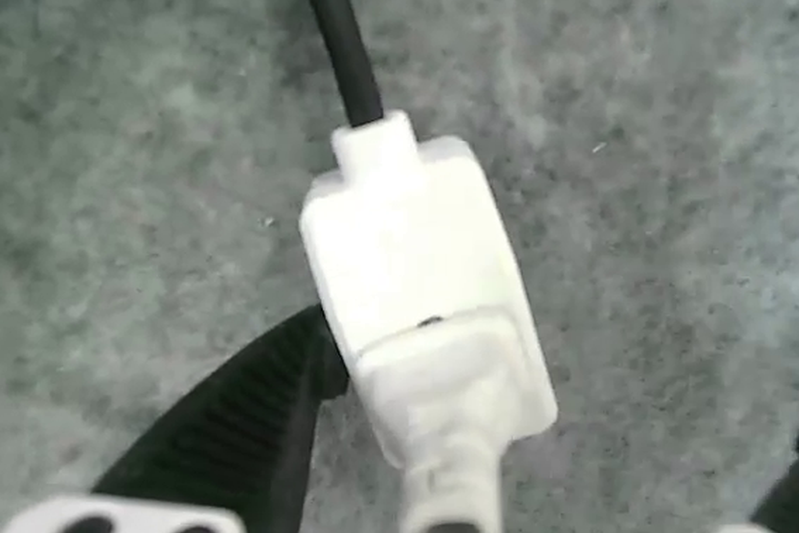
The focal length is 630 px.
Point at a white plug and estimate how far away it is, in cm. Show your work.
Location: (413, 265)
Opposite edges: (345, 360), (526, 300)
Apparent size = √((526 - 345)² + (360 - 300)²) = 191 px
True size ≈ 3.0 cm
Depth = focal length × true size / apparent size = 630 × 3.0 / 191 = 9.9 cm
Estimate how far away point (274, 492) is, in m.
0.081
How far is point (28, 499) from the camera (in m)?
0.119
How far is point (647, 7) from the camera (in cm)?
9.7
